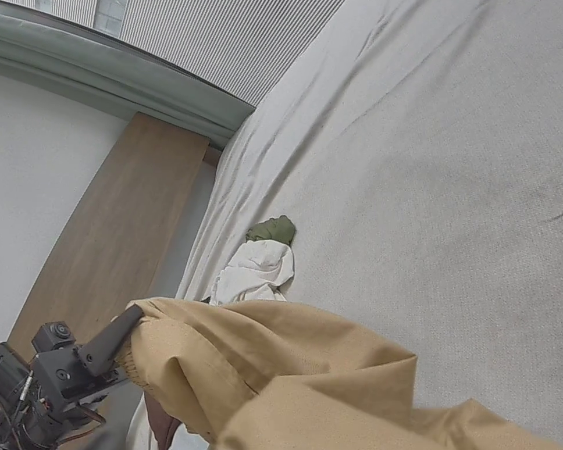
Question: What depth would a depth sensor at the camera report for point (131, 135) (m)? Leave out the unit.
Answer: 1.24

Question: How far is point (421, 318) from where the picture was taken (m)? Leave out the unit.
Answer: 0.26

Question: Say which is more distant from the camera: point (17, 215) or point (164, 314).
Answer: point (17, 215)

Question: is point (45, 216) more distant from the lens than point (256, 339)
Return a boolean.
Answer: true

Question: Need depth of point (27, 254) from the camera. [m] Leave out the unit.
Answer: 0.82

